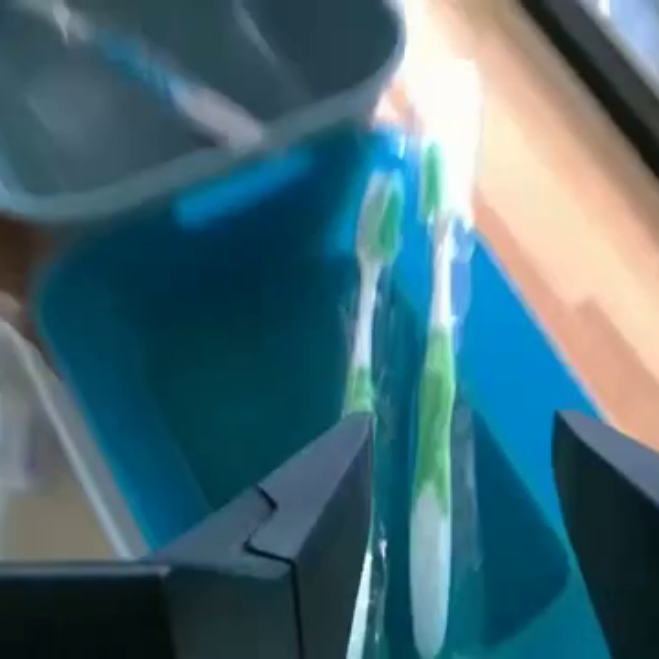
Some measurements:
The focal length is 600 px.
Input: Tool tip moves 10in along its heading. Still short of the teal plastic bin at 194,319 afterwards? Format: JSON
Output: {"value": false}
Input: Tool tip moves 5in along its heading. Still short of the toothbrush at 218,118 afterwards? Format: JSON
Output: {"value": true}
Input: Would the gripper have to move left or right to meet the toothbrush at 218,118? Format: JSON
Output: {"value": "left"}
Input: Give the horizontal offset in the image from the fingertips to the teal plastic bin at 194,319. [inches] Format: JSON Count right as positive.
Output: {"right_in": -3.8}
